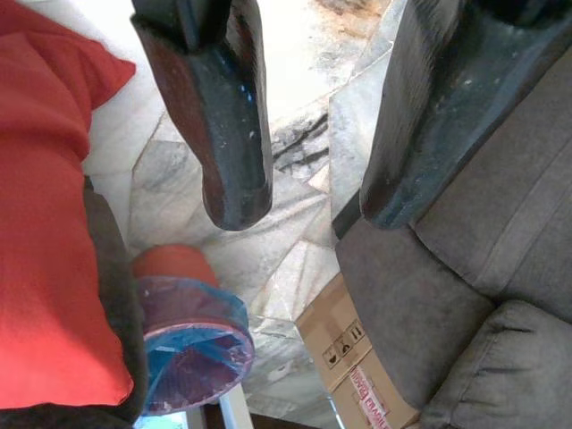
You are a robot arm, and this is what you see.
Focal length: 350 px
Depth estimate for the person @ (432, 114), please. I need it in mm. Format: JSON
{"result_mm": null}
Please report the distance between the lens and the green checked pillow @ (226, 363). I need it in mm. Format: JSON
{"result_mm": null}
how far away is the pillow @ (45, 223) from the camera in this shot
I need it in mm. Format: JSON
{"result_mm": 259}
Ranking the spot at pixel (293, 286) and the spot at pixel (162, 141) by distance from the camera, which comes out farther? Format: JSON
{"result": "spot at pixel (293, 286)"}
